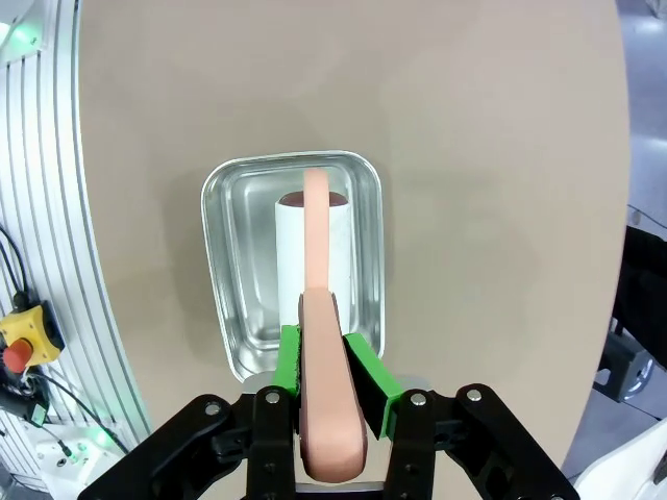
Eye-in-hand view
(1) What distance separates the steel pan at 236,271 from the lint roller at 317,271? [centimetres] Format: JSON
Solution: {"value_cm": 16.3}
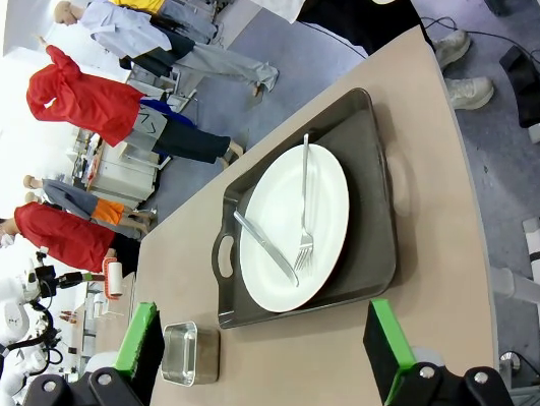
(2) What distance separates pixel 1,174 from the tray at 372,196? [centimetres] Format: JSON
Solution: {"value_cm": 515.0}
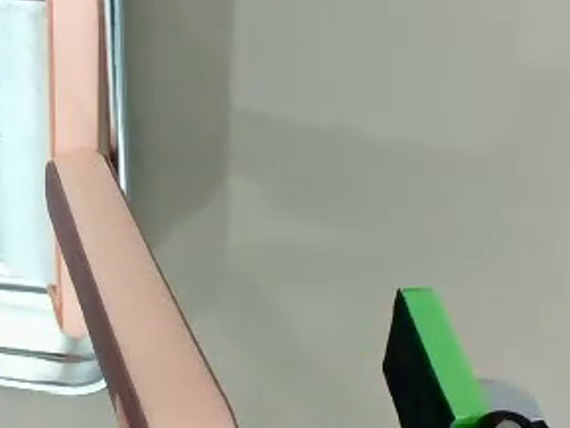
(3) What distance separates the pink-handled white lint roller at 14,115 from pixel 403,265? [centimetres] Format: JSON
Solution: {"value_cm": 16.1}
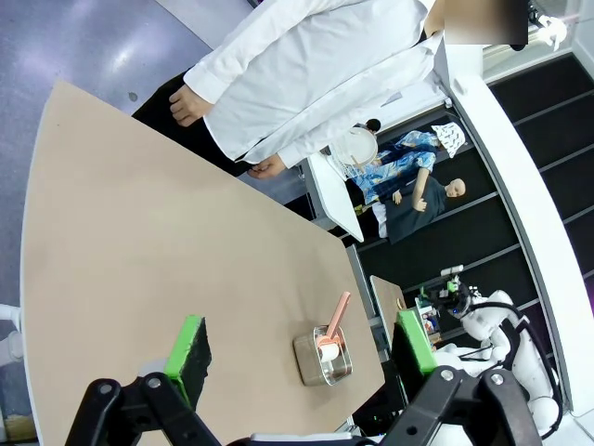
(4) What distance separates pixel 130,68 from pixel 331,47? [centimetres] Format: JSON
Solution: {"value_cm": 174.4}
